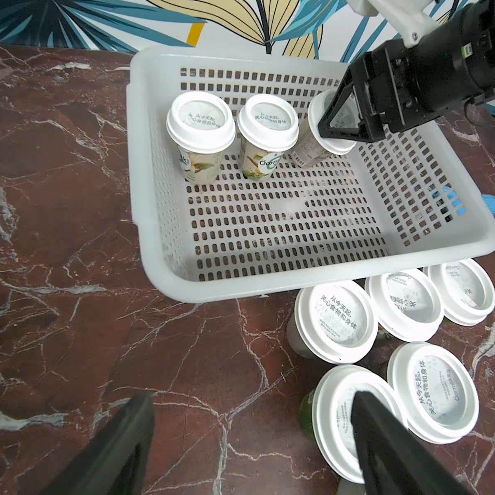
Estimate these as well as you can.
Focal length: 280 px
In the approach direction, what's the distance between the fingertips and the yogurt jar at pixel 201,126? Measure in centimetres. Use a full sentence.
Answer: For the fingertips to be even with the yogurt jar at pixel 201,126, the arm must advance 26.1 centimetres.
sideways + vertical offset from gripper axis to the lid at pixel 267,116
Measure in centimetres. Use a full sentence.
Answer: The sideways and vertical offset from the gripper's axis to the lid at pixel 267,116 is 1.9 centimetres right and 6.8 centimetres up.
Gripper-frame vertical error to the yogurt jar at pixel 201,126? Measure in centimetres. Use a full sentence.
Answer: The up/down move of the end effector in its own frame that lines it up with the yogurt jar at pixel 201,126 is 6.1 centimetres up.
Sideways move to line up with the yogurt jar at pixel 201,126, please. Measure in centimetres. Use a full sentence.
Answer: The side offset from the fingertips to the yogurt jar at pixel 201,126 works out to 5.4 centimetres left.
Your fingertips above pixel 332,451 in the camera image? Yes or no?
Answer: Yes.
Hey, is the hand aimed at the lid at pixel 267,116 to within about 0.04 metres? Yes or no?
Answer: No
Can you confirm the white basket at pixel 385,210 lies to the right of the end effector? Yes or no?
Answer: Yes
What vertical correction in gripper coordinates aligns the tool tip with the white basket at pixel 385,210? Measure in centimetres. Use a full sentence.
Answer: In the gripper's frame, the vertical correction needed to align with the white basket at pixel 385,210 is 4.6 centimetres down.
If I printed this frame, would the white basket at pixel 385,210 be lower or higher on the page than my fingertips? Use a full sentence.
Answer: The white basket at pixel 385,210 is higher in the frame.
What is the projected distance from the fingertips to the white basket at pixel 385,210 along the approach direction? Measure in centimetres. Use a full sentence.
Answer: The gripper's remaining advance to be level with the white basket at pixel 385,210 is 30.7 centimetres.
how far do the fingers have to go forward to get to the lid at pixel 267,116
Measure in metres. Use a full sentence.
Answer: In the pointing direction, the distance still to close between the jaws and the lid at pixel 267,116 is 0.292 metres.
